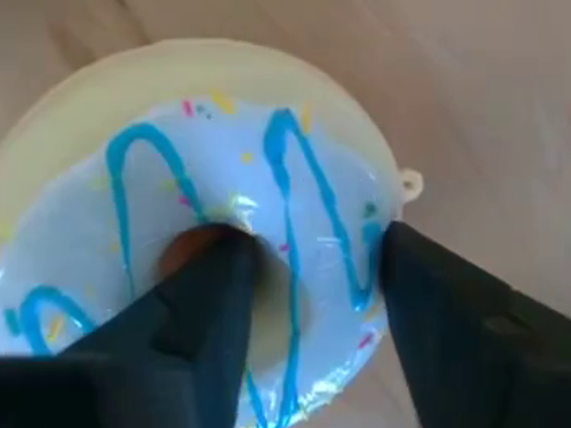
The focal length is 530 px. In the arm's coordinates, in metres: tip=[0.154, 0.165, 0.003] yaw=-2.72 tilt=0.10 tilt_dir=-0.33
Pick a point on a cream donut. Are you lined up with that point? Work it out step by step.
Cream donut: at (189, 215)
Going straight down, the gripper lands at: (328, 250)
Gap right in the image ≈ -0.024 m
Gap up in the image ≈ 0.016 m
Image right, in the arm's axes = (cos(yaw), sin(yaw)) = (cos(-2.72), sin(-2.72)) = (-0.912, -0.409)
Image up, in the arm's axes = (-sin(yaw), cos(yaw)) = (0.409, -0.912)
Move = gap right × image right + gap up × image up = -0.024 × (-0.912, -0.409) + 0.016 × (0.409, -0.912) = (0.028, -0.005) m
Goal = tip + move = (0.154, 0.165) + (0.028, -0.005) = (0.182, 0.160) m
Distance to move = √(0.028² + (-0.005)²) = 0.028 m
Lined up (within 0.02 m)? 0.028 ≥ 0.02, so no
